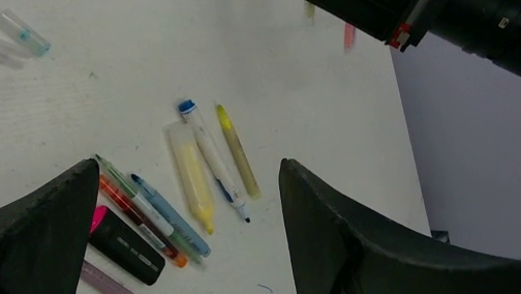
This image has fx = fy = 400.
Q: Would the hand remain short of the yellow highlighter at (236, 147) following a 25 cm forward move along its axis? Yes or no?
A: no
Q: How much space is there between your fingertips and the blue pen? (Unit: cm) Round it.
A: around 20 cm
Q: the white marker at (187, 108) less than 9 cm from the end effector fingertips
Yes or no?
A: no
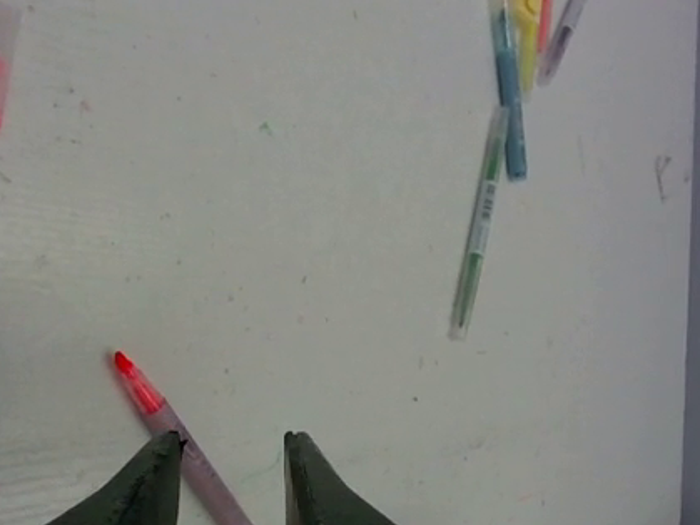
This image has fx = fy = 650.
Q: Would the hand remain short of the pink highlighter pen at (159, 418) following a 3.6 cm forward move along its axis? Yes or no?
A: yes
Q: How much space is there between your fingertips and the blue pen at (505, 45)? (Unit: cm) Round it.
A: around 37 cm
